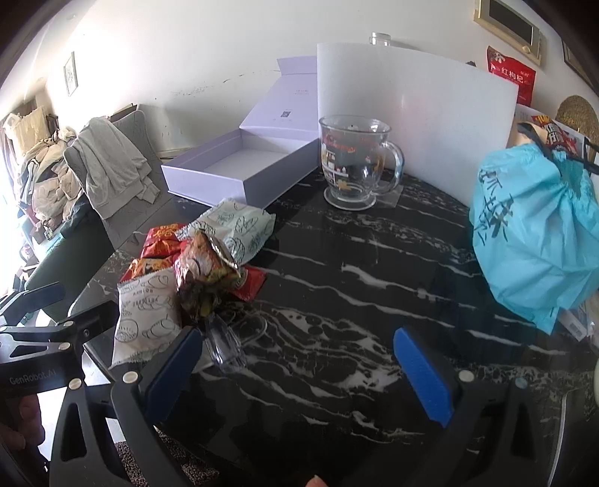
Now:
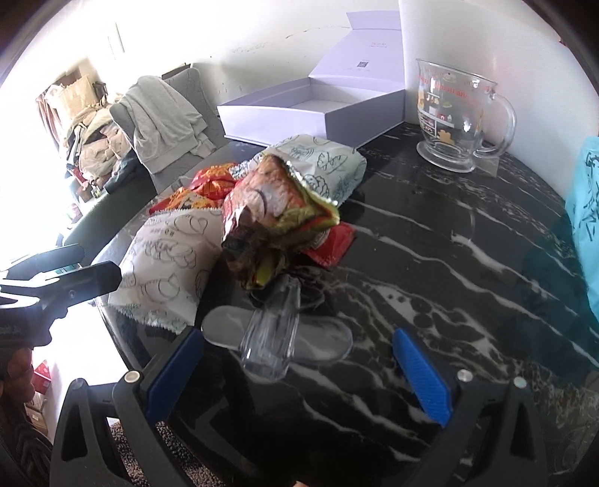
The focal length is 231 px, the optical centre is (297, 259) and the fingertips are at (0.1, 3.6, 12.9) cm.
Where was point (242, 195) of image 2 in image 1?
[185, 262]
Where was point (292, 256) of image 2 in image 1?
[222, 295]
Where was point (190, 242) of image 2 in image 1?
[165, 293]
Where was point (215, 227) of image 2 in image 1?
[172, 280]
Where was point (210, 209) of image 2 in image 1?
[167, 268]
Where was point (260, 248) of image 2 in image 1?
[200, 293]
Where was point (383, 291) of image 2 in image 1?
[286, 313]
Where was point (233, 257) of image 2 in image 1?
[184, 300]
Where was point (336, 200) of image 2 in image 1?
[251, 253]
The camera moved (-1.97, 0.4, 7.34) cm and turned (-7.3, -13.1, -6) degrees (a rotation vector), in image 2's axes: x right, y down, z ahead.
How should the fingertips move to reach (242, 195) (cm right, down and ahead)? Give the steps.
Match in image 1: (185, 262)
Lens distortion: small
Corrected for the turn = (185, 262) rotated by (7.3, 13.1, 6) degrees = (246, 225)
Shift in y = 225 - 195 = 30 px
Pixels from centre = 225 - 259 = -34 px
Depth = (focal length * move down - pixels from centre * move ahead) / shift = (231 * 0.4 - (-34) * 7.34) / 30 = (92.4 - (-249.56)) / 30 = 341.96 / 30 = 11.4 cm
Right of the camera ≈ -2.9 cm
Down from the camera ≈ -3.3 cm
Offset = (right, down, depth) - fingertips = (-2.9, -3.3, 11.4) - (0.1, 3.6, 12.9) = (-3.0, -6.9, -1.5) cm
Between the fingers? no
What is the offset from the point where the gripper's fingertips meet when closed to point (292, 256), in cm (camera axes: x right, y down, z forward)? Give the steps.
Match in image 1: (222, 295)
Lens distortion: too large to triangulate
Depth by eye ≈ 14.8 cm
Right of the camera = (x - centre x) * depth / focal length = (292 - 297) * 14.8 / 231 = -0.3 cm
Down from the camera = (y - centre y) * depth / focal length = (256 - 259) * 14.8 / 231 = -0.2 cm
Offset = (right, down, depth) - fingertips = (-0.3, -0.2, 14.8) - (0.1, 3.6, 12.9) = (-0.4, -3.8, 1.9) cm
Between the fingers? no
